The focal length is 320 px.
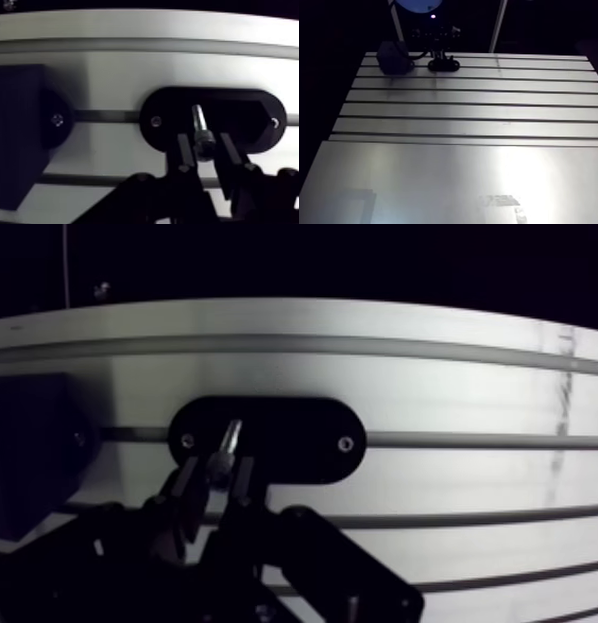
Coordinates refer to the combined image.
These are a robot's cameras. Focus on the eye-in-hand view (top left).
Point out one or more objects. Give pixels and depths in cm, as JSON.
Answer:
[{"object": "oval plate", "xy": [249, 119], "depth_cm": 20.8}, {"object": "bolt", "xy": [199, 123], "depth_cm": 18.5}]

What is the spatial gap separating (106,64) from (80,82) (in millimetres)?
22

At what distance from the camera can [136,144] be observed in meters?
0.23

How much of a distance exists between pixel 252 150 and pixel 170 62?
8.5 cm

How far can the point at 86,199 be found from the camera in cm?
23.5

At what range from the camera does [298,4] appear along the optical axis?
20.3cm

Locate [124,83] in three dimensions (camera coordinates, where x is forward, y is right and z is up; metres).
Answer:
(0.216, -0.017, 0.019)

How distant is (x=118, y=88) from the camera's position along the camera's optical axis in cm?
21.6

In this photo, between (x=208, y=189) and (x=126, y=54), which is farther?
(x=208, y=189)

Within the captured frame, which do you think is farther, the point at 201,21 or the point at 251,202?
the point at 201,21

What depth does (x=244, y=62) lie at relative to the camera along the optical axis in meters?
0.21

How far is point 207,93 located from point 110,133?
0.241 ft

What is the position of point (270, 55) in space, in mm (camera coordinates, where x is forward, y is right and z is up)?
(215, 88, 41)

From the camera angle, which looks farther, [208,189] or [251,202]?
[208,189]

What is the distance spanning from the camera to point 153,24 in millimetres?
205

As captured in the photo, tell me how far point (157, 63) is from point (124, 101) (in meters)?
0.04

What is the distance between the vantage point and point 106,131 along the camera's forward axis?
22.3 cm

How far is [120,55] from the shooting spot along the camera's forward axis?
0.21 m
